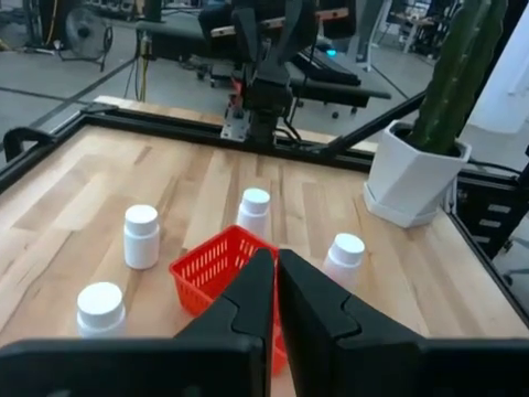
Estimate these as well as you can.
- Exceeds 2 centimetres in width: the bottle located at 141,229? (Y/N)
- Y
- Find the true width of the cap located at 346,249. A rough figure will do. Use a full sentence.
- The width of the cap located at 346,249 is 4 centimetres.
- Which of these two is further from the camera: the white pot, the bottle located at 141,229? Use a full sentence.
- Comparing the white pot with the bottle located at 141,229, the object at greater depth is the white pot.
